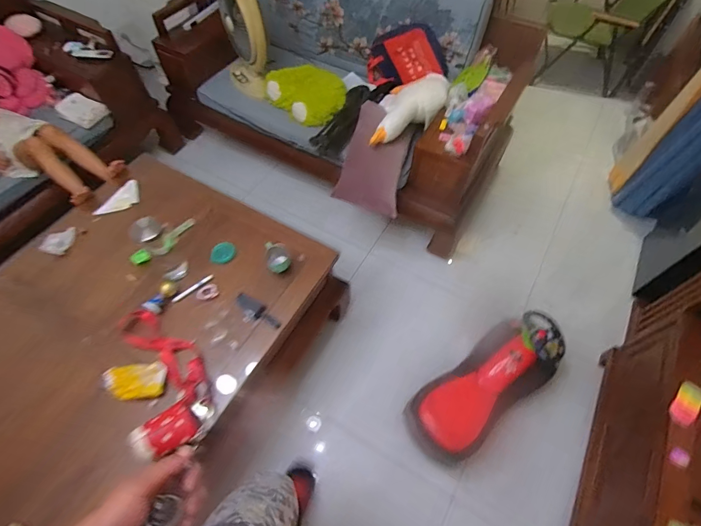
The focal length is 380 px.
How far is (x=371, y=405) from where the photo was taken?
1.77 meters

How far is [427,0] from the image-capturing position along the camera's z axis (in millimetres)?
1622

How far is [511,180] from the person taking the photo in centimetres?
216.6

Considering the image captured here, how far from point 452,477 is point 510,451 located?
325 mm

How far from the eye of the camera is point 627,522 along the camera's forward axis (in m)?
1.05

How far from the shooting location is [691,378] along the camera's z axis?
1.16 meters

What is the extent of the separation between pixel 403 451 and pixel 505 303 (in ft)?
2.76

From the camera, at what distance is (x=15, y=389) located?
1096 millimetres

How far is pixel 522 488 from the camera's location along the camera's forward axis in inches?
60.16

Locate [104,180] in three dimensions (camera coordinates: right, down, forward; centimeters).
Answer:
(-102.3, -34.1, 156.9)

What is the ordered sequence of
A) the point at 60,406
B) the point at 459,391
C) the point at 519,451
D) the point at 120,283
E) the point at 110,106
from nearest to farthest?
1. the point at 60,406
2. the point at 120,283
3. the point at 459,391
4. the point at 519,451
5. the point at 110,106

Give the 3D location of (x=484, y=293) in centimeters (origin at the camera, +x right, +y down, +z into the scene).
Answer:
(66.2, 15.2, 186.2)

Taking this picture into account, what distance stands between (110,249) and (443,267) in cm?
142.8

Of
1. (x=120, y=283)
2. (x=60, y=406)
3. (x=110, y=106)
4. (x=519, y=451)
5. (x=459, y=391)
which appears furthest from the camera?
(x=110, y=106)

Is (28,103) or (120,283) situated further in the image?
(28,103)

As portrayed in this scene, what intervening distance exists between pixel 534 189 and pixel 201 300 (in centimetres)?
182.2

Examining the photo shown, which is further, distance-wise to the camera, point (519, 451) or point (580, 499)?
point (519, 451)

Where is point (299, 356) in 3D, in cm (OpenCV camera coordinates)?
(-20.0, 36.4, 147.0)

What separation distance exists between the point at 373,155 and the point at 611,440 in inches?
54.46

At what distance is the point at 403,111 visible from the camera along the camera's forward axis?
160.8 cm

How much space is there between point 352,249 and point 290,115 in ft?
2.38

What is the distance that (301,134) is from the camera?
1760mm
